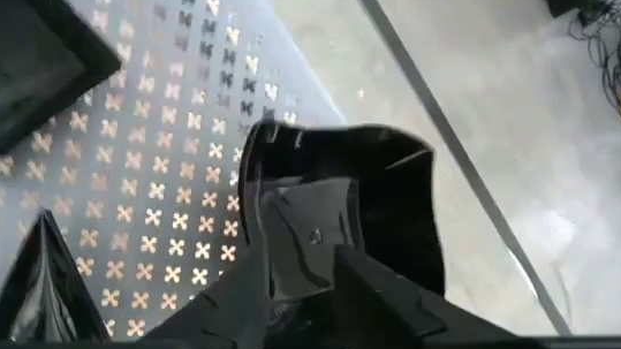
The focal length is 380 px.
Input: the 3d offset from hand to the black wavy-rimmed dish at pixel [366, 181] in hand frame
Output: Move the gripper 0.034 m to the right, 0.003 m up and 0.073 m forward.
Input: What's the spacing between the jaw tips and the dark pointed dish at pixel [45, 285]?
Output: About 0.079 m straight-line.
